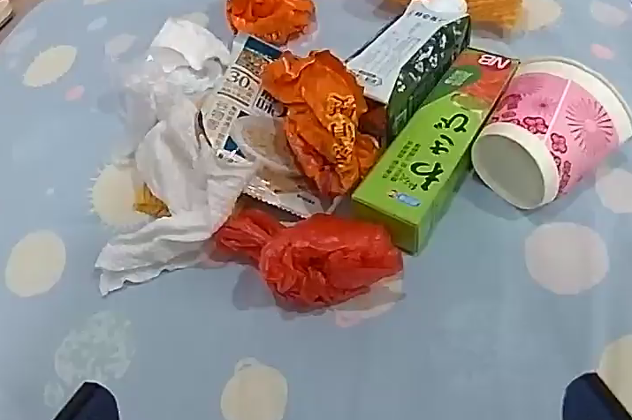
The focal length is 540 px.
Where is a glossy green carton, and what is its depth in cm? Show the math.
Pixel: (430, 153)
Opposite edges: (408, 119), (469, 163)
Apparent span = √((469 − 408)² + (163 − 119)²) = 75 px
True span ≈ 4.3 cm
Depth = focal length × true span ÷ apparent span = 540 × 4.3 ÷ 75 = 31.0 cm
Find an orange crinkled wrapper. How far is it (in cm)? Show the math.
Pixel: (323, 113)
Opposite edges: (284, 136), (369, 102)
Apparent span = √((369 − 284)² + (136 − 102)²) = 92 px
True span ≈ 5.0 cm
Depth = focal length × true span ÷ apparent span = 540 × 5.0 ÷ 92 = 29.3 cm
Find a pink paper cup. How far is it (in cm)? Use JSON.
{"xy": [558, 131], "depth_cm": 26.6}
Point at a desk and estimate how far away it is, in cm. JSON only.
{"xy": [301, 408], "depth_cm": 24.6}
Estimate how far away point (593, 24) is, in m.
0.40
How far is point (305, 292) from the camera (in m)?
0.26
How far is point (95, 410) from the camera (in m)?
0.09
